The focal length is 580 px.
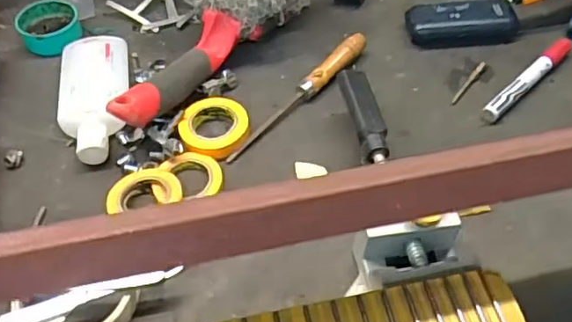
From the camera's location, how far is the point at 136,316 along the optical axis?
16.48 inches

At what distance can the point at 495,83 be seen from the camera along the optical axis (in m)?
0.552

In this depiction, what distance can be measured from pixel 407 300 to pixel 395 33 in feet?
1.096

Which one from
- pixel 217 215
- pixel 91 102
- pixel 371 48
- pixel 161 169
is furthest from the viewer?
pixel 371 48

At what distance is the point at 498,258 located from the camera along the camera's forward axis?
1.467 feet

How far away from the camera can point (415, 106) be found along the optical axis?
54.5cm

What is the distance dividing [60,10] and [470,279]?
1.667ft

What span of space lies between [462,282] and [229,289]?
165 millimetres

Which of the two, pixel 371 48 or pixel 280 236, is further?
pixel 371 48

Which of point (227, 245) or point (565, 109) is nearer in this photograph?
point (227, 245)

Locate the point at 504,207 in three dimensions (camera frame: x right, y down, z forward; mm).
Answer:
(174, 37, 464)

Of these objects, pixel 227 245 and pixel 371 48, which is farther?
pixel 371 48

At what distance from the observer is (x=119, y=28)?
0.629 metres

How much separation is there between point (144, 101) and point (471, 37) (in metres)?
0.329

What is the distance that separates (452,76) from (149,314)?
0.355m

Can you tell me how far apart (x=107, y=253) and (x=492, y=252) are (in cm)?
29.4

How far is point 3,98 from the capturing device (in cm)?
57.2

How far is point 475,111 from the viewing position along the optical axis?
0.533m

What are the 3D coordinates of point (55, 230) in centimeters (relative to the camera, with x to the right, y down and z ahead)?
(-12.2, 3.7, 31.1)

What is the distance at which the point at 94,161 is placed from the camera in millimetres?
499

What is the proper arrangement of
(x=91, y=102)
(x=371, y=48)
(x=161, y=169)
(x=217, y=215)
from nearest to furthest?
1. (x=217, y=215)
2. (x=161, y=169)
3. (x=91, y=102)
4. (x=371, y=48)

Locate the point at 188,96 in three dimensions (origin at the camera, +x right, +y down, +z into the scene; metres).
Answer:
(-0.089, -0.059, 0.533)

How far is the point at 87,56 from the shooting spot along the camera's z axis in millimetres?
559
